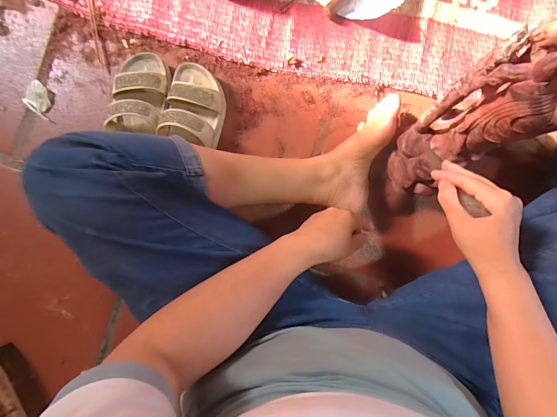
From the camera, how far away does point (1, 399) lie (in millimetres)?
543

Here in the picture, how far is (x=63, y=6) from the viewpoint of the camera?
0.564 m

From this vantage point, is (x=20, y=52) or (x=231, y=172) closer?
(x=231, y=172)

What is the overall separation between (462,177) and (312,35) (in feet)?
1.191

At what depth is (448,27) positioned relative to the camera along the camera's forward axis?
21.42 inches

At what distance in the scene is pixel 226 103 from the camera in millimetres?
567

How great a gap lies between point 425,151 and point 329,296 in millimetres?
253

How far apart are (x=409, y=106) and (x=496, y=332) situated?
380 mm

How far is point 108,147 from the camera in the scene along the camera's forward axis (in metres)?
0.352

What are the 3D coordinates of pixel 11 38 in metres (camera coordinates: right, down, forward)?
(-0.469, -0.299, 0.570)

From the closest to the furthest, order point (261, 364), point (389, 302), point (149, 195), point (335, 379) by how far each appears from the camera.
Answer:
point (335, 379), point (261, 364), point (149, 195), point (389, 302)

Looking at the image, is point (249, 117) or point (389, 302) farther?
point (249, 117)

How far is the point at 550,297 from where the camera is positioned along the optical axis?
35.5cm

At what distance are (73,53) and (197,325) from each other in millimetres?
547

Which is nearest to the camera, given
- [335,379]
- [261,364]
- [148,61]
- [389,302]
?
[335,379]

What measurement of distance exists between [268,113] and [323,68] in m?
0.124

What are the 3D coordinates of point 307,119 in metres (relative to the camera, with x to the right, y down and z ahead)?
(0.052, -0.157, 0.564)

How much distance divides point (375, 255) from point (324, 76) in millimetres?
329

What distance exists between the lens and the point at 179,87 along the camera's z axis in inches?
20.59

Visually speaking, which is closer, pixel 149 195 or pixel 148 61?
pixel 149 195

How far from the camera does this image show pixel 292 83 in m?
0.560

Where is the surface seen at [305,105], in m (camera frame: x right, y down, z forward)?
(0.048, -0.181, 0.561)

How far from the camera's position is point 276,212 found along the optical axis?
58.5 cm
